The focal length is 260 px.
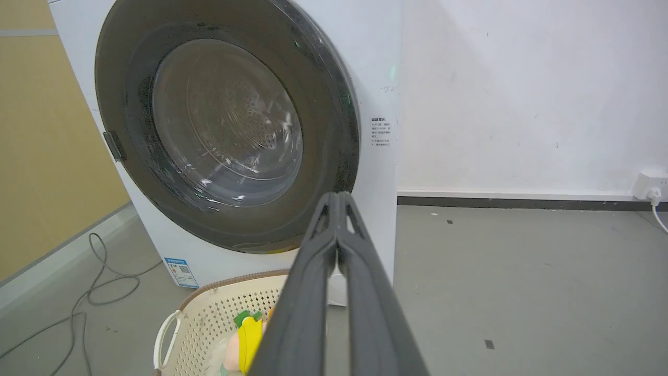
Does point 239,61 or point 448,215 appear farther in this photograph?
point 448,215

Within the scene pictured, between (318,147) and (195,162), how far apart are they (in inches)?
12.29

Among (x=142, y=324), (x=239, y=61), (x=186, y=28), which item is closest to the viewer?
(x=186, y=28)

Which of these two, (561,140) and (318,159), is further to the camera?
(561,140)

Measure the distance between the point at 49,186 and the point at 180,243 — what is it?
2.164 ft

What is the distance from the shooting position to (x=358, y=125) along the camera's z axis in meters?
0.37

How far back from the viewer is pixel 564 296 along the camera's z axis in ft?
2.05

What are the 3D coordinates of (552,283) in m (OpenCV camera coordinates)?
(0.592, 0.262, 0.664)

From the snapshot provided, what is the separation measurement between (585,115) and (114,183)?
69.67 inches

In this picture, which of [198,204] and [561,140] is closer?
[198,204]

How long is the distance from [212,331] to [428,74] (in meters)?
0.93

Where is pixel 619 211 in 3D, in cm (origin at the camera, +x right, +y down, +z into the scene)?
(104.8, 9.2, 88.0)

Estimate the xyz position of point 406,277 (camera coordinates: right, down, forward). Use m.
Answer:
(0.213, 0.263, 0.738)

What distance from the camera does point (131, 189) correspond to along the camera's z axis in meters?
0.58

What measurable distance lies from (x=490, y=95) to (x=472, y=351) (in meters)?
0.72

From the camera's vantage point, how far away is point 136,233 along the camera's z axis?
106.1 cm

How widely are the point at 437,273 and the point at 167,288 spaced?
821mm

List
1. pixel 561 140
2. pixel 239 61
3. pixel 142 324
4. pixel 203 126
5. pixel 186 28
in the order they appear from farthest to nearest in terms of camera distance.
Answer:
1. pixel 561 140
2. pixel 142 324
3. pixel 203 126
4. pixel 239 61
5. pixel 186 28

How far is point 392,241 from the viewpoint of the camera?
50.7cm

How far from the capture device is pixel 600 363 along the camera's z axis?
1.572 feet

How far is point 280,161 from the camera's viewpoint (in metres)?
0.53

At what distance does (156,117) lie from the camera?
19.30 inches

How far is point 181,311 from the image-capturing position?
0.52 meters
